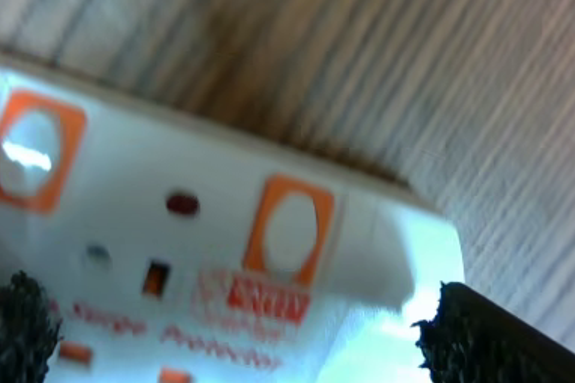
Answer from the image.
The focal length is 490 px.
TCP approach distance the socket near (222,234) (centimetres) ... 1.0
